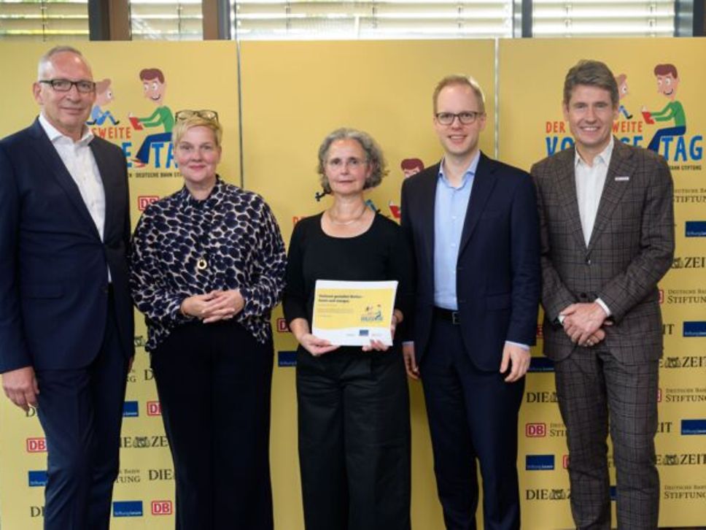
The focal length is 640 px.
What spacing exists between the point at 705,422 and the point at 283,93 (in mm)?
2612

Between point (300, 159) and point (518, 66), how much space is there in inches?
44.1

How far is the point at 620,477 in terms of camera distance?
8.28 feet

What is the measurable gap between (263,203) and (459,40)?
1261 millimetres

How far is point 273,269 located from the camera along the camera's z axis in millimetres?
2529

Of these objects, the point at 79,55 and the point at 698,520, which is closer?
the point at 79,55

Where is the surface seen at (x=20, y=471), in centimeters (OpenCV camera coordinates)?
(-161, 100, 312)

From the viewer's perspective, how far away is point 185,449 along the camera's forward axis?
8.07 ft

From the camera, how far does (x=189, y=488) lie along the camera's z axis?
2.50 meters

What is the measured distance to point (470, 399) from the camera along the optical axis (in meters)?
2.44

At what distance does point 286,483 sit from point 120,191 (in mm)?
1651

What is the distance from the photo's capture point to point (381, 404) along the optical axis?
238 centimetres

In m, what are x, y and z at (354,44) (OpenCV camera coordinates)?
(0.01, -1.03, 3.02)

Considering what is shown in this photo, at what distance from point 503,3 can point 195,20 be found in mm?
1857

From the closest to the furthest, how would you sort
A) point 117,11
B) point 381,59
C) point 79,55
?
1. point 79,55
2. point 381,59
3. point 117,11

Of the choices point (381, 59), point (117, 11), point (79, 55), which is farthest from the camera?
point (117, 11)

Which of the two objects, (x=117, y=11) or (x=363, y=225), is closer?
(x=363, y=225)

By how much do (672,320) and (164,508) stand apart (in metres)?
2.67

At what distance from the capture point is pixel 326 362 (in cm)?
240

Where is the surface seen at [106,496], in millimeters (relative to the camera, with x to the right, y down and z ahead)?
(-957, 898, 2502)

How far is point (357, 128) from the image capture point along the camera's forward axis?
3045mm

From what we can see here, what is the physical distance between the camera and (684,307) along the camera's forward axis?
10.3ft
